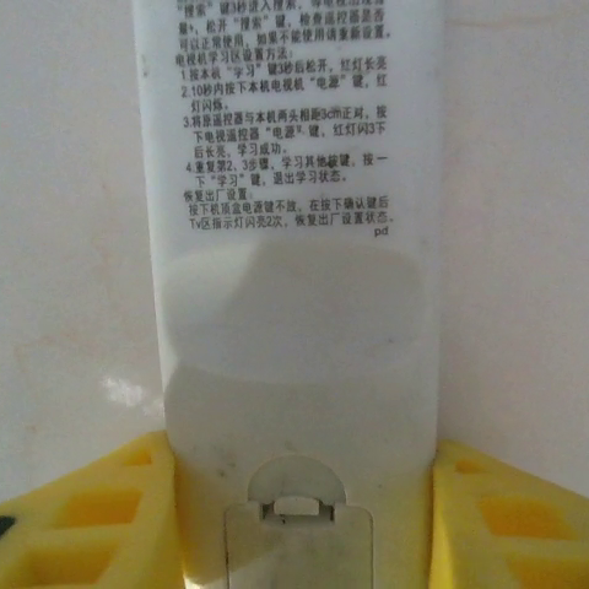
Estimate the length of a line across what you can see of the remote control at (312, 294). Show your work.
Physical size ≈ 4.5 cm
Endpoints: (155, 294), (439, 294)
Size in pixels = 439 - 155 = 284 px
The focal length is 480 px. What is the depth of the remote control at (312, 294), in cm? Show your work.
Depth = focal length * physical size / size in pixels = 480 * 4.5 / 284 = 7.6 cm
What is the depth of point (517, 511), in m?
0.068
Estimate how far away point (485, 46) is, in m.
0.084
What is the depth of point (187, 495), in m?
0.070
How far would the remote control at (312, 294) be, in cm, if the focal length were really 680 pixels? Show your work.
Depth = focal length * physical size / size in pixels = 680 * 4.5 / 284 = 10.8 cm
